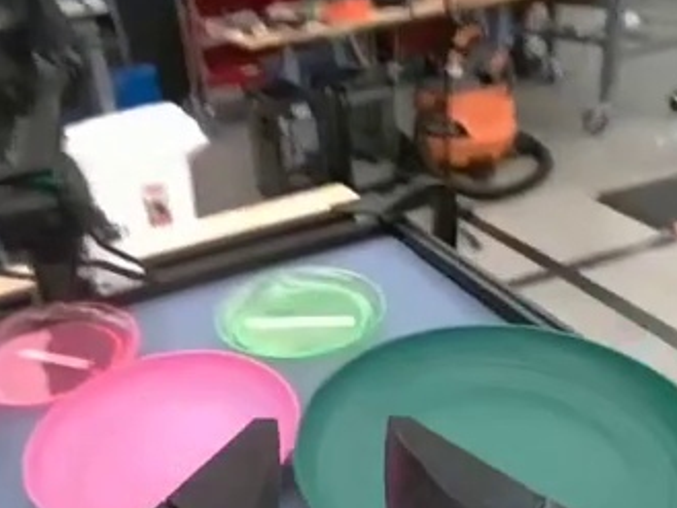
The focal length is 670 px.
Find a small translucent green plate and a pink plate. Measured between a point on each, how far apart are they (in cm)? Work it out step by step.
Small translucent green plate: pixel (305, 311), depth ≈ 62.0 cm
Pink plate: pixel (122, 441), depth ≈ 49.2 cm
Gap across the image ≈ 17.3 cm
Depth gap = 62.0 - 49.2 = 12.8 cm
Straight-line distance = √(gap across the image² + depth gap²) = √(17.3² + 12.8²) = 21.5 cm
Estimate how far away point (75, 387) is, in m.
0.561
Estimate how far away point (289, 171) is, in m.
2.817
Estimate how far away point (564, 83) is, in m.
3.757
